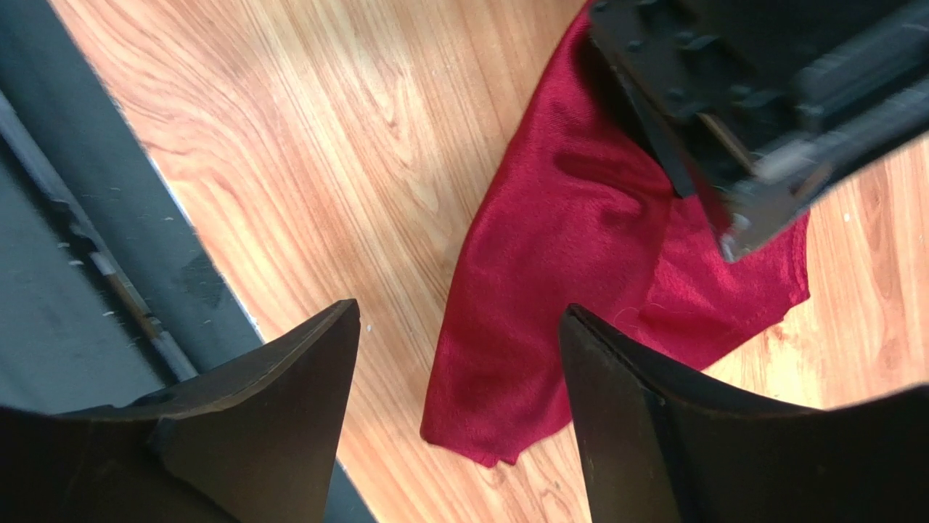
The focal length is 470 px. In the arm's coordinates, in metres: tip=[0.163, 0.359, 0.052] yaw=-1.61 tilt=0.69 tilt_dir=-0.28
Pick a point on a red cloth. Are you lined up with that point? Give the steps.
Red cloth: pixel (585, 234)
Spot straight below the gripper: (439, 282)
Offset right in the image ≈ 0.060 m
Offset up in the image ≈ 0.017 m
Image right, in the arm's axes = (cos(yaw), sin(yaw)) = (cos(-1.61), sin(-1.61)) = (-0.039, -0.999)
Image up, in the arm's axes = (-sin(yaw), cos(yaw)) = (0.999, -0.039)
Move = offset right × image right + offset up × image up = 0.060 × (-0.039, -0.999) + 0.017 × (0.999, -0.039) = (0.015, -0.061) m
Goal = tip + move = (0.163, 0.359) + (0.015, -0.061) = (0.178, 0.298) m
Distance to move = √(0.015² + (-0.061)²) = 0.063 m
Lined up (within 0.02 m)? 0.063 ≥ 0.02, so no
